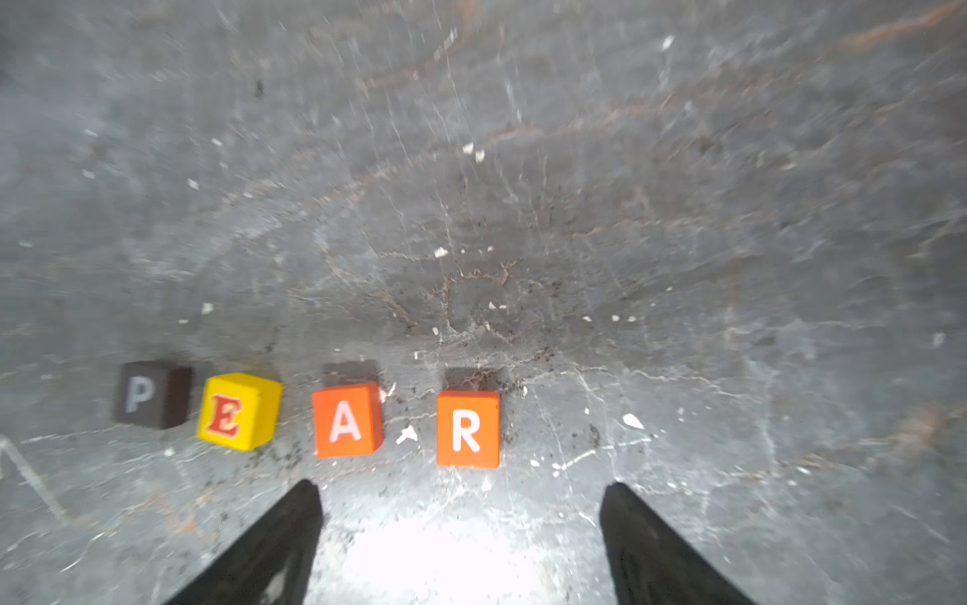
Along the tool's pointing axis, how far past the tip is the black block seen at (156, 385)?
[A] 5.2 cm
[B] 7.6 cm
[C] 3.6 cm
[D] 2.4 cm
B
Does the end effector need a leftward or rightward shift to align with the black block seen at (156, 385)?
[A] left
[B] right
A
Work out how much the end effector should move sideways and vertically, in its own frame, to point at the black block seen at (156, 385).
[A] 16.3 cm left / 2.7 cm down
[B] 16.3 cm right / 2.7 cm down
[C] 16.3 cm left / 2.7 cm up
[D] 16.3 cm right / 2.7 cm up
A
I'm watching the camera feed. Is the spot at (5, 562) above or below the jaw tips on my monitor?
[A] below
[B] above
A
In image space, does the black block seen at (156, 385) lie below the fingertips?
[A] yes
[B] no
B
